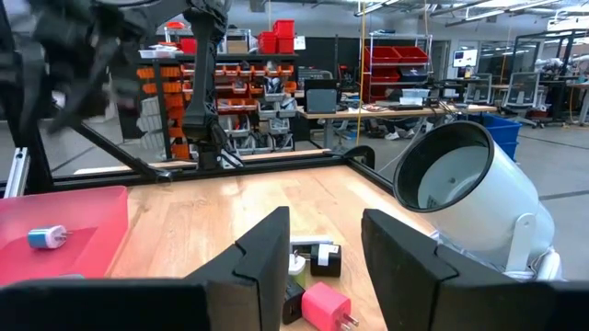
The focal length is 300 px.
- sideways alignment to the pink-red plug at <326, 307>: Right by 2 cm.
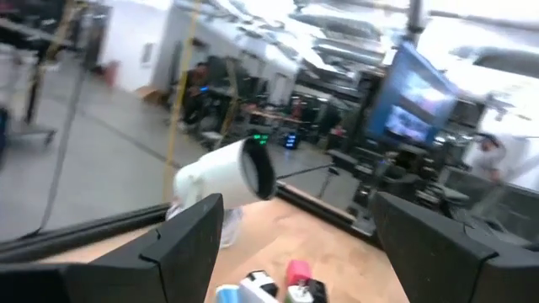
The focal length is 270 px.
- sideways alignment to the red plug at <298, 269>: Right by 3 cm.
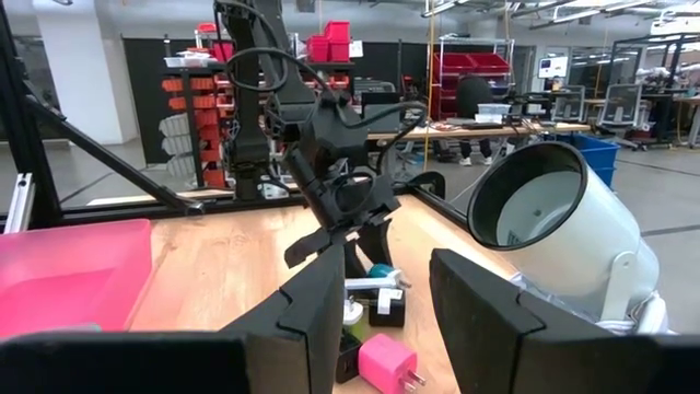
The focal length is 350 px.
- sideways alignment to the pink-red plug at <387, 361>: Right by 2 cm.
